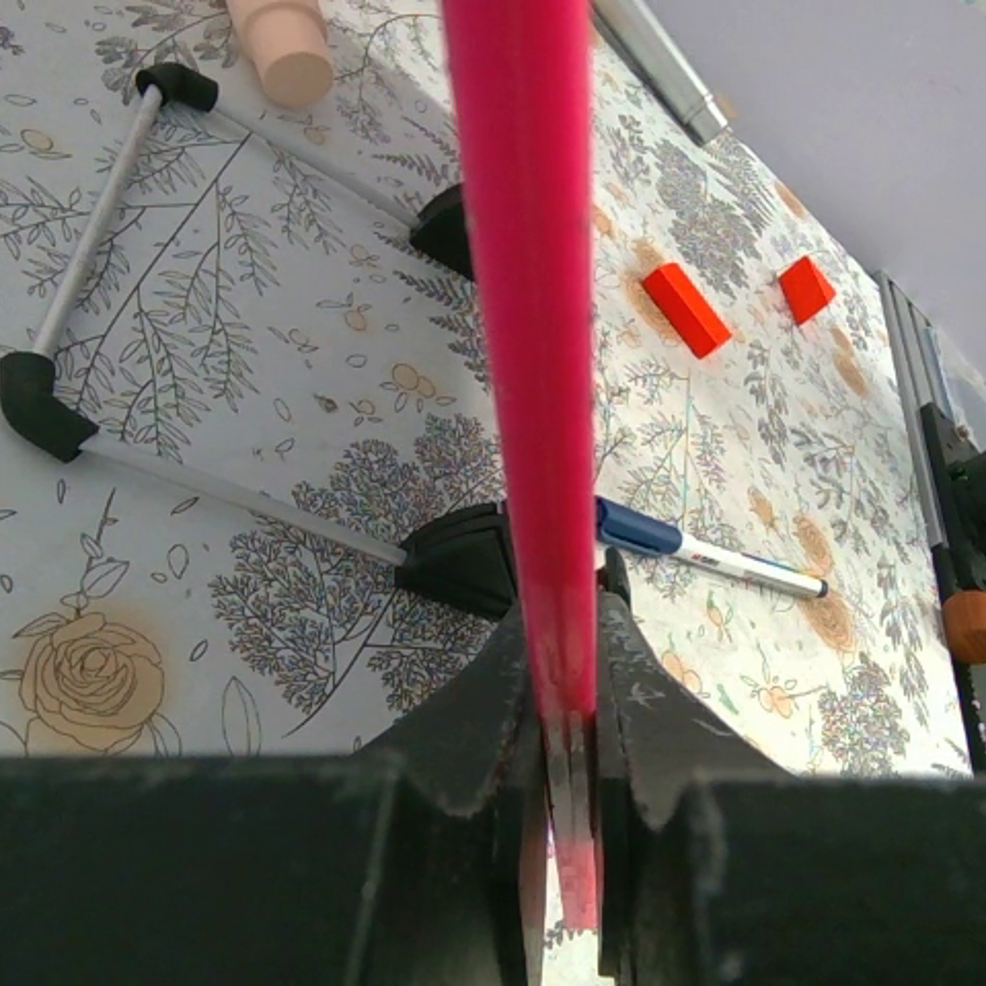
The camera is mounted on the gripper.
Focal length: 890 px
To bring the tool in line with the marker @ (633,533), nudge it right.
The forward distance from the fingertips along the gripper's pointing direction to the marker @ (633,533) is 11.1 centimeters.
